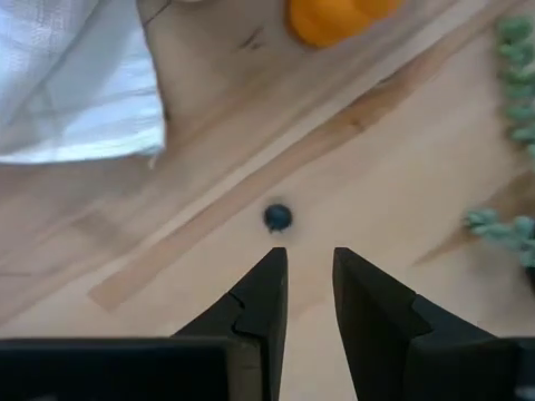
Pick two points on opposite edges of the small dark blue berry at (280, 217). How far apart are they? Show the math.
Actual size ≈ 1.4 cm
Edges: (264, 217), (292, 217)
Apparent size = 292 - 264 = 28 px
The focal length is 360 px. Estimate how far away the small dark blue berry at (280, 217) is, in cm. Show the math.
Depth = focal length × actual size / apparent size = 360 × 1.4 / 28 = 18.0 cm
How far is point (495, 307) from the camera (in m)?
0.240
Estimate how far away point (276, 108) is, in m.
0.172
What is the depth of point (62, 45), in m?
0.137
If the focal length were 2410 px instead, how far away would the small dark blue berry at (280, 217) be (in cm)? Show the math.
Depth = focal length × actual size / apparent size = 2410 × 1.4 / 28 = 120.5 cm
